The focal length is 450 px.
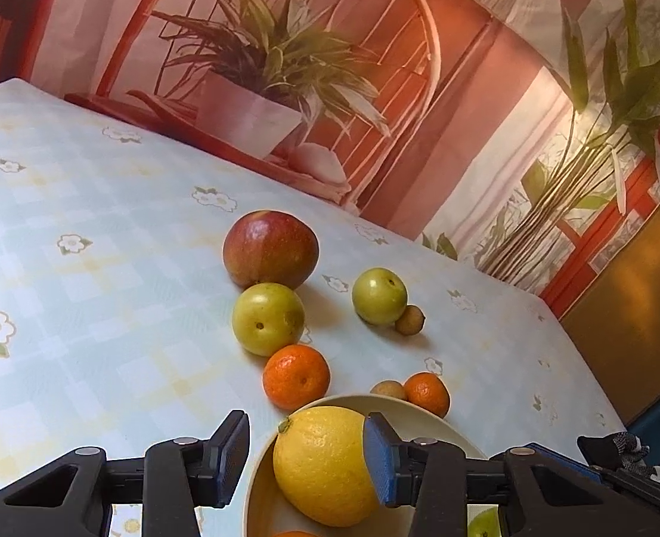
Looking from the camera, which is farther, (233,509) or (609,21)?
(609,21)

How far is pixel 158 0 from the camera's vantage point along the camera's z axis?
0.467 meters

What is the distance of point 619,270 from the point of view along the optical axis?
0.760 metres

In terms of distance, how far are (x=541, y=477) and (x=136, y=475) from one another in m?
0.091

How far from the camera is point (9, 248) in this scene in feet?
0.774

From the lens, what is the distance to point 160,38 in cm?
49.9

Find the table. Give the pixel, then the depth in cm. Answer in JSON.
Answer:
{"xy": [14, 269], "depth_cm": 22.6}

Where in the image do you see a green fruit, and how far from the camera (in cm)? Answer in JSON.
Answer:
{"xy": [482, 533], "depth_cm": 21.1}

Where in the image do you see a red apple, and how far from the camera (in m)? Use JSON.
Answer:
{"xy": [270, 249], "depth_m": 0.306}

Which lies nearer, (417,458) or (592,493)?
(592,493)

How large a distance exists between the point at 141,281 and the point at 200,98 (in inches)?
14.44

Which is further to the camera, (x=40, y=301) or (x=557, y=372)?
(x=557, y=372)

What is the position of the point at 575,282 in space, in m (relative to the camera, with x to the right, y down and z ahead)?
(0.486, 0.016, 0.789)

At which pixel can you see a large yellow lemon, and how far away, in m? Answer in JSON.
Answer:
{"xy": [322, 470], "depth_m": 0.177}

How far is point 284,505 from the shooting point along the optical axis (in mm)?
196

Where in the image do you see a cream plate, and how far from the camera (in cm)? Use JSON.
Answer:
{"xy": [431, 425], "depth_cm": 27.7}

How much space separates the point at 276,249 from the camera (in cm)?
30.7

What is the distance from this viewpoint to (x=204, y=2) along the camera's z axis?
0.477 meters

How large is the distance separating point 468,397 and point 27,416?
0.339 meters

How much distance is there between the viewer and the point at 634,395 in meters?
0.783

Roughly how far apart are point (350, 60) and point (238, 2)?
16.3 centimetres

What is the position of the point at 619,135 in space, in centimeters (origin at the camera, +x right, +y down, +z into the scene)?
(49.1, -23.8, 61.7)
